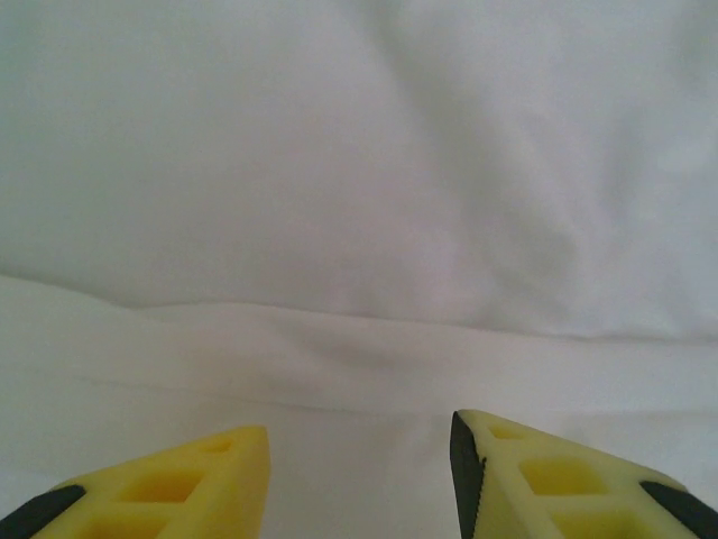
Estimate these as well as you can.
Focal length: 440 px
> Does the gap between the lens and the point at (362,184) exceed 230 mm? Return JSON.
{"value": false}
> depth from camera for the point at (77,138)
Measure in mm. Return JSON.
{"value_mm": 104}
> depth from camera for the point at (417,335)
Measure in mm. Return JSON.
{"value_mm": 123}
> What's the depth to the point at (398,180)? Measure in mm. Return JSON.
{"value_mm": 116}
